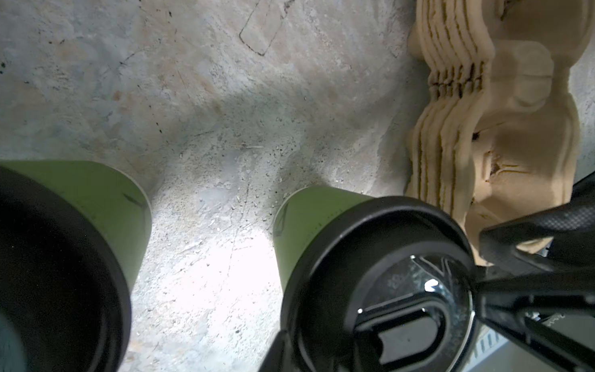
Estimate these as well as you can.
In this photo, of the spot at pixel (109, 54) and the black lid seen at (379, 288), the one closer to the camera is the black lid seen at (379, 288).
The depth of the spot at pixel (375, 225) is 3.7 in.
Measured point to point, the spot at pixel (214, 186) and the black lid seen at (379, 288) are 5.3 in apart.
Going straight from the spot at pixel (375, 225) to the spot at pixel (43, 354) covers 3.7 in.
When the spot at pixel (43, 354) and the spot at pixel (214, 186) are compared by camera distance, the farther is the spot at pixel (214, 186).
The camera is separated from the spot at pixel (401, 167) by 8.8 in.
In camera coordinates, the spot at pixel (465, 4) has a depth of 5.2 in.
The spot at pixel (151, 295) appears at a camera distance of 7.4 in.
